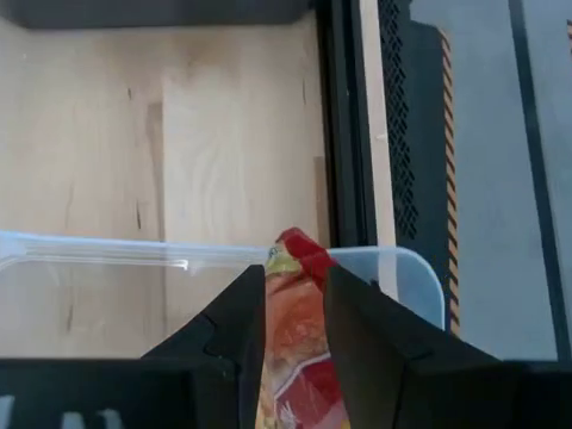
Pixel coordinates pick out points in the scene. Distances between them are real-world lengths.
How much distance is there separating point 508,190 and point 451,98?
0.394 meters

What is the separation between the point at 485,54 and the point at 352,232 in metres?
1.534

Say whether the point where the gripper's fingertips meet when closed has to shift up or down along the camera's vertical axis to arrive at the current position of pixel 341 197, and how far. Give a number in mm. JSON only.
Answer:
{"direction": "up", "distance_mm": 29}

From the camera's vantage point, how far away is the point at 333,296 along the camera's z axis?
92 mm

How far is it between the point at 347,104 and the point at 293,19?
6.2cm

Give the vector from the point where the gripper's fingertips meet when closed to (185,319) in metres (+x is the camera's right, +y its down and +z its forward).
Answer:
(-0.056, 0.036, 0.086)

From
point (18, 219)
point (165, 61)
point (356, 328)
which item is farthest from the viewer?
point (165, 61)

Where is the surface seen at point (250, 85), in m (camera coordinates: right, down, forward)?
(-0.021, -0.076, 0.225)

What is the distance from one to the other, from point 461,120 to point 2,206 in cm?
145.4

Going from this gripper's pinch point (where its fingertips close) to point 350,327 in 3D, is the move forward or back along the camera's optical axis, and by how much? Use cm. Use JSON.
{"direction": "back", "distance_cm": 2.9}

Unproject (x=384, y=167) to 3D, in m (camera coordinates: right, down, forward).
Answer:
(0.058, -0.028, 0.230)

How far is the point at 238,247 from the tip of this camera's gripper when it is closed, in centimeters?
10.4

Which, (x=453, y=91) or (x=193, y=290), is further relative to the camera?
(x=453, y=91)

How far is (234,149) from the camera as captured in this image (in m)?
0.216

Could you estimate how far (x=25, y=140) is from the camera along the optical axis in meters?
0.178

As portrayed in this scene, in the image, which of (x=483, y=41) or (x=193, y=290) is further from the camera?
(x=483, y=41)

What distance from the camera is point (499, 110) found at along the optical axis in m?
1.444

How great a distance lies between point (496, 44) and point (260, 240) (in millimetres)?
1620

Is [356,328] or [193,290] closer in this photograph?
[356,328]

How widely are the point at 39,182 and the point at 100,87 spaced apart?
0.058m

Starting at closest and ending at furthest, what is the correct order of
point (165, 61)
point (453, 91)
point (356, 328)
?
point (356, 328)
point (165, 61)
point (453, 91)

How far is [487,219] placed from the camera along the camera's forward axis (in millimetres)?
1378

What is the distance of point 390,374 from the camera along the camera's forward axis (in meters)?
0.063

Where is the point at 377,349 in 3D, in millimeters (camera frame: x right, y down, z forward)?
(16, 24, 68)

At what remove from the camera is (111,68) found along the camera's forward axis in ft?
0.645

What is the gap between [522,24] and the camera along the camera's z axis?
1.487 metres

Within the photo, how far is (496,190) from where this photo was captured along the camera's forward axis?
1.404m
